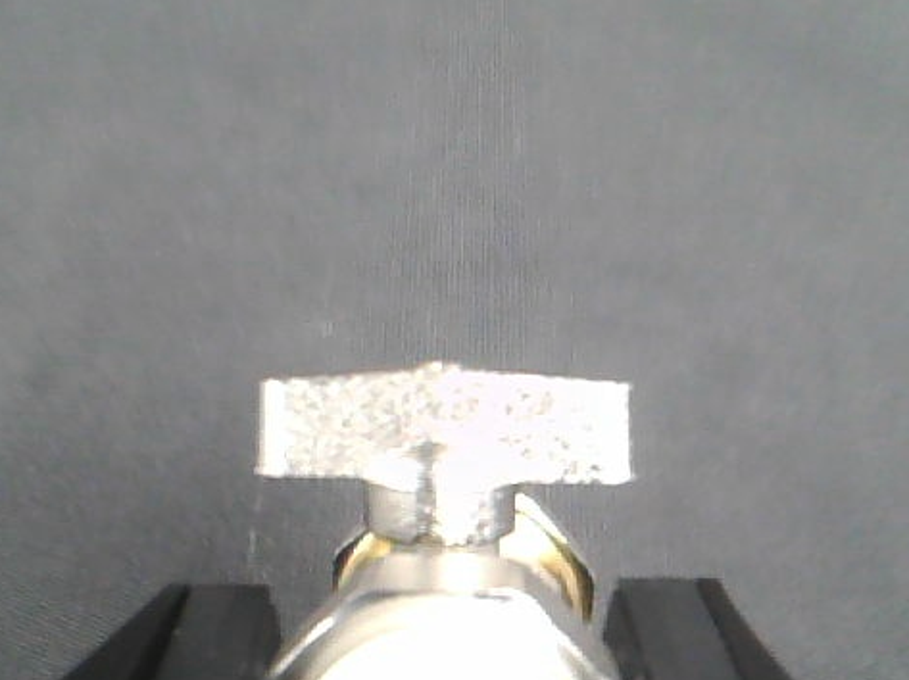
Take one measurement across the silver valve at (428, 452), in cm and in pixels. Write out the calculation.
True size ≈ 5.0 cm
Edge pixels: (259, 443), (630, 463)
Apparent size = √((630 - 259)² + (463 - 443)²) = 372 px
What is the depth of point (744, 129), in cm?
43.5
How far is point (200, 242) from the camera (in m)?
0.371
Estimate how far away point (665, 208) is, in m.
0.404
